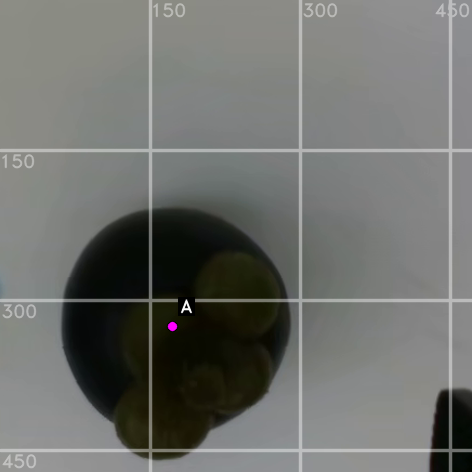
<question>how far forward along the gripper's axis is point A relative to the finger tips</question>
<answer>4.1 cm</answer>
